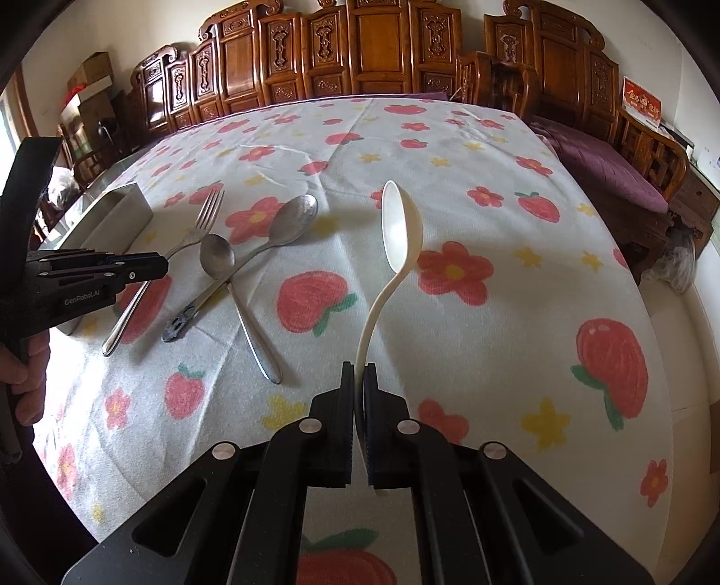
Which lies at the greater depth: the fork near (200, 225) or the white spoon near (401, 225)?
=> The fork.
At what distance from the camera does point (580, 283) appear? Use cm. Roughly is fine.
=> 17 cm.
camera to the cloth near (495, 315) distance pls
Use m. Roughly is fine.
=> 0.16 m.
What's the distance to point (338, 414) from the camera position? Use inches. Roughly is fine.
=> 3 in.
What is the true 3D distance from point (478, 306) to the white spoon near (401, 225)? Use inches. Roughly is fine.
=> 3 in.
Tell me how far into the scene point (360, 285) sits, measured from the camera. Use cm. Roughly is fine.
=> 18 cm.
